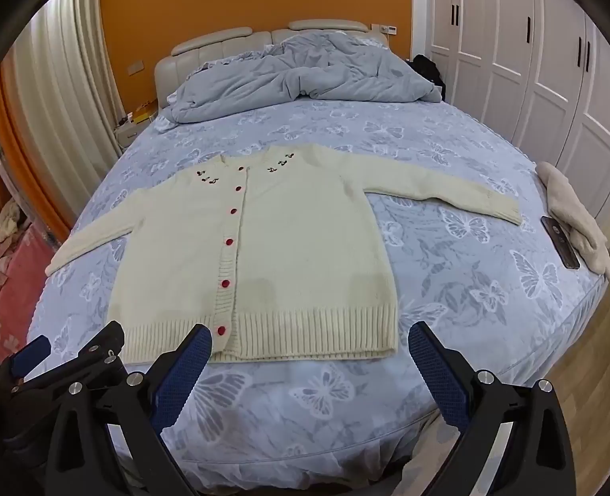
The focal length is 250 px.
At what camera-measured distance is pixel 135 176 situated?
0.682 m

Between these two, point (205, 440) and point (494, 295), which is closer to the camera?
point (205, 440)

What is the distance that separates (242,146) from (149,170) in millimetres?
334

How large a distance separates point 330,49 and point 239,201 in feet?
4.851

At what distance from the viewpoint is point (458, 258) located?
375mm

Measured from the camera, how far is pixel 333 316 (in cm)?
32.0

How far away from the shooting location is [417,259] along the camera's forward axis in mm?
381

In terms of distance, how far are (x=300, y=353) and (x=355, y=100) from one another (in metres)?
1.105

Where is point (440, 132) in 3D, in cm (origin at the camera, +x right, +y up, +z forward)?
(49.9, 43.9, 75.7)

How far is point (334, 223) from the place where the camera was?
435mm

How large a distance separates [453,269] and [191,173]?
2.169 ft

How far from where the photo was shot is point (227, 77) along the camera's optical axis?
1.070 metres

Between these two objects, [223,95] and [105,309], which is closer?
[105,309]

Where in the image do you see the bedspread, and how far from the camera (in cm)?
(448, 269), 36.3 cm

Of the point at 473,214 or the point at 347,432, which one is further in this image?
the point at 473,214

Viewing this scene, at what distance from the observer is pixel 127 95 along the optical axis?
59.01 inches

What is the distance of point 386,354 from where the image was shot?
0.916ft

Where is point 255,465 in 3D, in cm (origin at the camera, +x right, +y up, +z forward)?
(-6.3, -26.6, 21.3)
